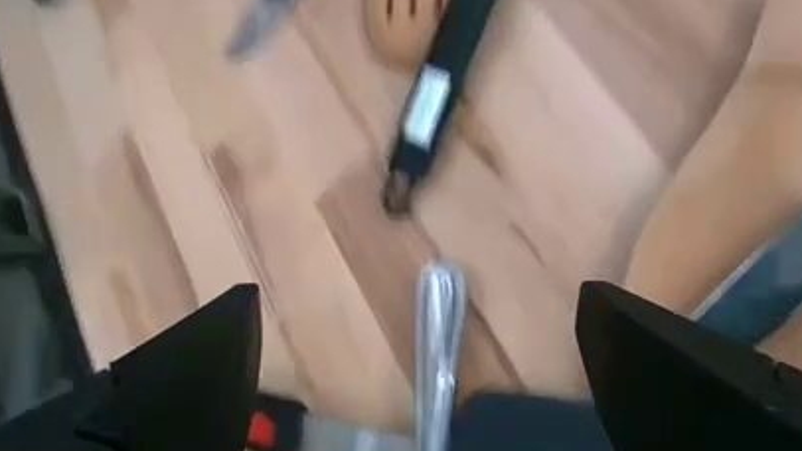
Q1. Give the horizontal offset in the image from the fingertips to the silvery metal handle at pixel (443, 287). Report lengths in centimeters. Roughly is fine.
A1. 2 centimeters right

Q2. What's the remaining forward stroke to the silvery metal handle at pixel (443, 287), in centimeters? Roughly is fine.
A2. 13 centimeters

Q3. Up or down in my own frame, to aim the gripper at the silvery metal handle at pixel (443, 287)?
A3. down

